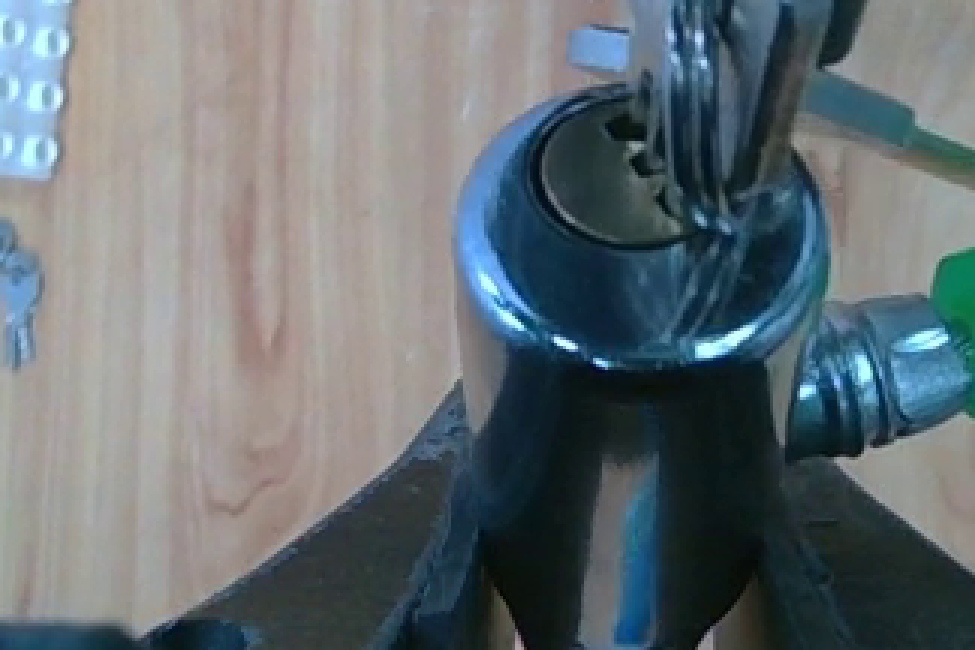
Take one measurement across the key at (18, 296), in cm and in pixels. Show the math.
True size ~ 3.6 cm
Edge pixels: (18, 248), (18, 368)
Size in the image = 368 - 248 = 120 px
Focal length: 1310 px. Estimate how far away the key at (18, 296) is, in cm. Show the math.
Depth = focal length * true size / size in the image = 1310 * 3.6 / 120 = 39.3 cm
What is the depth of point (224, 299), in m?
0.36
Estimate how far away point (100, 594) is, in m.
0.37
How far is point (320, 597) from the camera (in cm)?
8.1
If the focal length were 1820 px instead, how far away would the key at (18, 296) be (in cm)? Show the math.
Depth = focal length * true size / size in the image = 1820 * 3.6 / 120 = 54.6 cm
